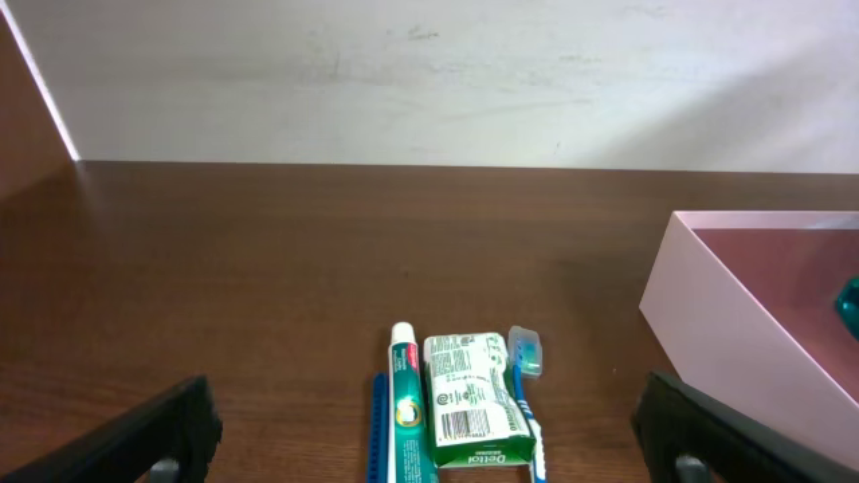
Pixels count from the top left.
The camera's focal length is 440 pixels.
the toothbrush along-axis offset from the fingertips (centimetres) ... 18.6
the toothbrush lateral side vs the fingertips ... right
